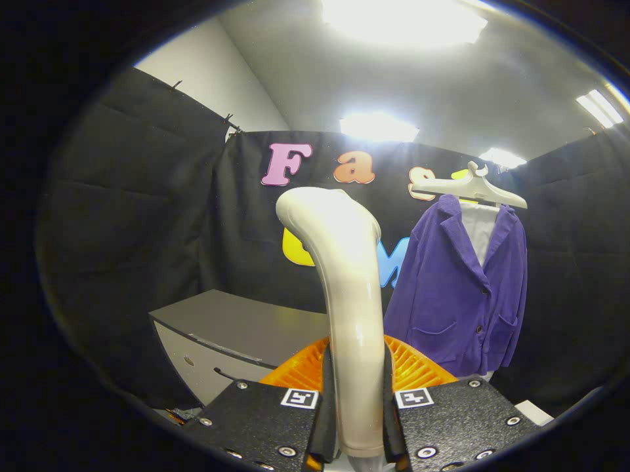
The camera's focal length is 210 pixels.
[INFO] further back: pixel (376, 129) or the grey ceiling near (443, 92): Pixel (376, 129)
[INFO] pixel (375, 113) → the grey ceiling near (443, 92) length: 1.02 metres
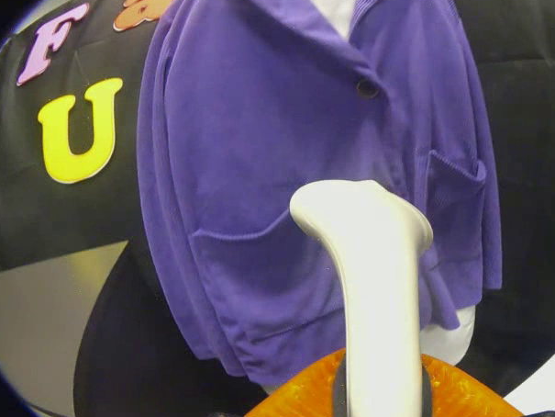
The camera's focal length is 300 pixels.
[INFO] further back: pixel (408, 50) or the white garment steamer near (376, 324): Pixel (408, 50)
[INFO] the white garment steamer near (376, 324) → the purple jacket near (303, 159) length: 0.21 metres
